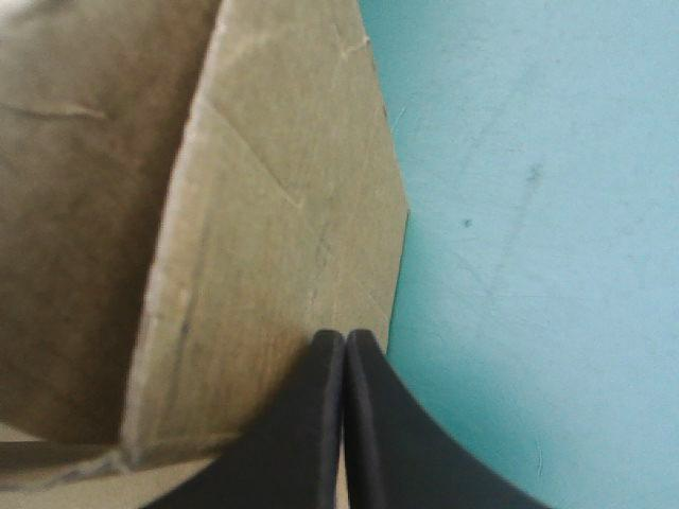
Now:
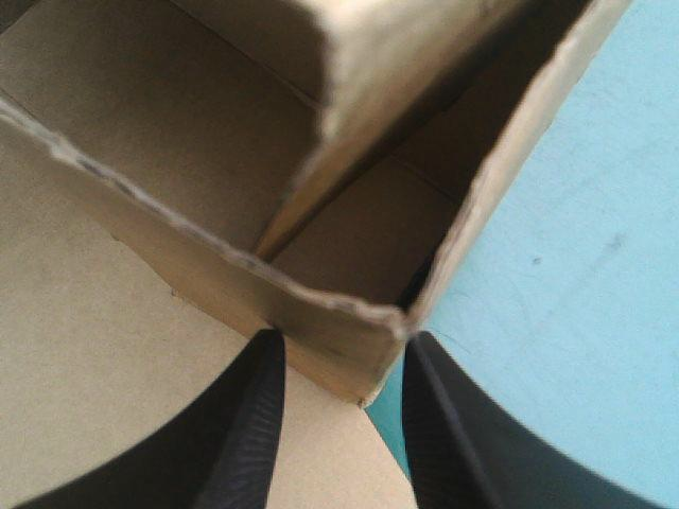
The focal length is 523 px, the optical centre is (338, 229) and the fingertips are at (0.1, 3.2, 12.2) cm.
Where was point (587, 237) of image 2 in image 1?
[505, 180]
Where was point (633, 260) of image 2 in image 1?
[557, 184]
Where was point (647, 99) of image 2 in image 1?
[513, 27]
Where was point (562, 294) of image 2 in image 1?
[503, 244]
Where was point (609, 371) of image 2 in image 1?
[575, 299]
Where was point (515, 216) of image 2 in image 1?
[432, 189]
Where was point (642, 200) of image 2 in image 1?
[543, 124]
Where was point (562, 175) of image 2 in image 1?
[461, 133]
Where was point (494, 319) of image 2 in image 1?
[451, 294]
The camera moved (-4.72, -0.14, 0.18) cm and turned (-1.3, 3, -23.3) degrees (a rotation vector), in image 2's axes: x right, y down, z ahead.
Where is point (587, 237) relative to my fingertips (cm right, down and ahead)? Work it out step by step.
Same point in image 1: (505, 180)
Lens distortion: small
Corrected for the turn = (505, 180) rotated by (1.3, -3, 23.3) degrees = (484, 233)
Disparity in x = 484 − 587 = -103 px
Pixels from centre = 484 − 338 = 146 px
Depth = (focal length × move right − pixels from centre × move ahead) ÷ disparity = (523 × (-4.72) − 146 × 0.18) ÷ (-103) = (-2468.56 − 26.28) ÷ (-103) = -2494.84 ÷ (-103) = 24.2 cm
Right of the camera ≈ 11.4 cm
Down from the camera ≈ 0.3 cm
From the fingertips = (right, down, depth) − fingertips = (11.4, 0.3, 24.2) − (0.1, 3.2, 12.2) = (11.3, -2.9, 12.0) cm
Would closing now pinch that exact spot? no
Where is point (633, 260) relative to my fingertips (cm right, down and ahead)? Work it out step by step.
Same point in image 1: (557, 184)
Lens distortion: small
Corrected for the turn = (557, 184) rotated by (1.3, -3, 23.3) degrees = (528, 257)
Disparity in x = 528 − 633 = -105 px
Pixels from centre = 528 − 338 = 190 px
Depth = (focal length × move right − pixels from centre × move ahead) ÷ disparity = (523 × (-4.72) − 190 × 0.18) ÷ (-105) = (-2468.56 − 34.2) ÷ (-105) = -2502.76 ÷ (-105) = 23.8 cm
Right of the camera = (x − centre x) × depth ÷ focal length = (633 − 338) × 23.8 ÷ 523 = 13.4 cm
Down from the camera = (y − centre y) × depth ÷ focal length = (260 − 229) × 23.8 ÷ 523 = 1.4 cm
From the fingertips = (right, down, depth) − fingertips = (13.4, 1.4, 23.8) − (0.1, 3.2, 12.2) = (13.3, -1.8, 11.6) cm
Would closing now pinch that exact spot? no
